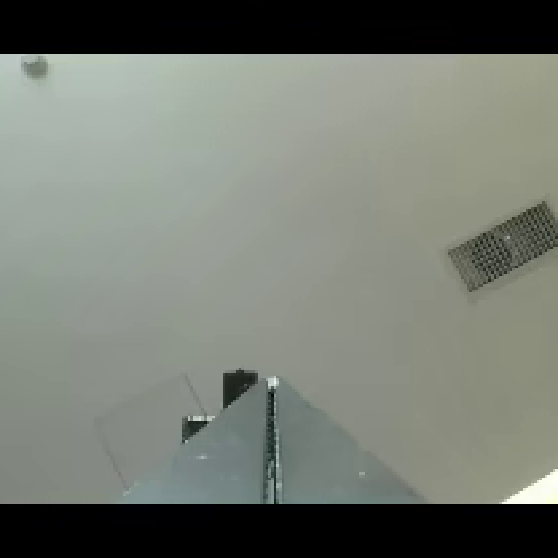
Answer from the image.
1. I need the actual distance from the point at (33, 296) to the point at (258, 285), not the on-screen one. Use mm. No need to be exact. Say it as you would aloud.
one hundred fifty-eight millimetres
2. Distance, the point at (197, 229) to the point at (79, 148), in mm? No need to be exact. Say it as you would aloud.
one hundred two millimetres
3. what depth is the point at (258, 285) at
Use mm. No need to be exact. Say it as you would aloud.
four hundred fifty-three millimetres
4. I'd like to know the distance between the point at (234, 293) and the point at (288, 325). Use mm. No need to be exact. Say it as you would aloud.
forty-four millimetres
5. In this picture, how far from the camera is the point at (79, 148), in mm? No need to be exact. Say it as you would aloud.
four hundred fifty-seven millimetres
